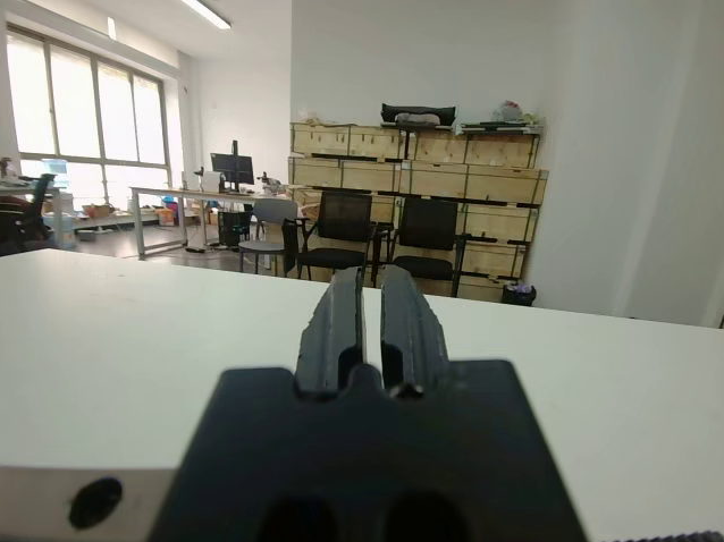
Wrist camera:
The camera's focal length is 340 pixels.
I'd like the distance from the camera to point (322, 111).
3.01 m.
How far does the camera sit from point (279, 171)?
4.33 m.
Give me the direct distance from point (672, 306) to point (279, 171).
4.01 m.
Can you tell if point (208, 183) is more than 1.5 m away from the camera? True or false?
True.
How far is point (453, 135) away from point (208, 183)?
2.31 m.
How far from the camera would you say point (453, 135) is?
2.61 m.
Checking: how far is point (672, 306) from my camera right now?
1.72 m.
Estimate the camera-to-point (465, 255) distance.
2.65 m.
